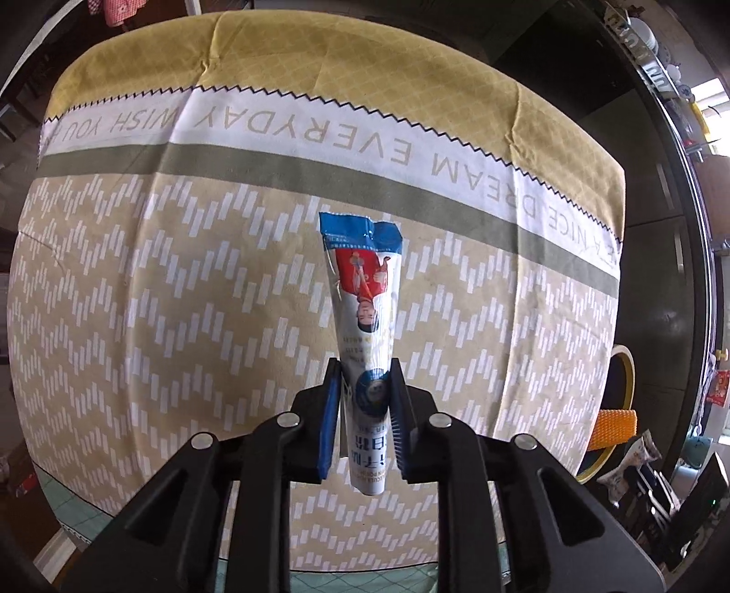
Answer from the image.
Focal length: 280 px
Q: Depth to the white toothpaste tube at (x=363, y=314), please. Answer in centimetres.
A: 9.3
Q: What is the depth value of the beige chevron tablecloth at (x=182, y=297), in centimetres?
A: 13.2
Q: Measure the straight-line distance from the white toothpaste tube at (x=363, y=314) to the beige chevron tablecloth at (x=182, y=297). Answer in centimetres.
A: 10.7
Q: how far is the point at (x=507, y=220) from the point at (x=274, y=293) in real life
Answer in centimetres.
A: 16.3
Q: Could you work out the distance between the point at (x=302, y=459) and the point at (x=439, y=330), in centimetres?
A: 12.0
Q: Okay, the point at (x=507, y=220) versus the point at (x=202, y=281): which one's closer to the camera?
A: point at (x=202, y=281)
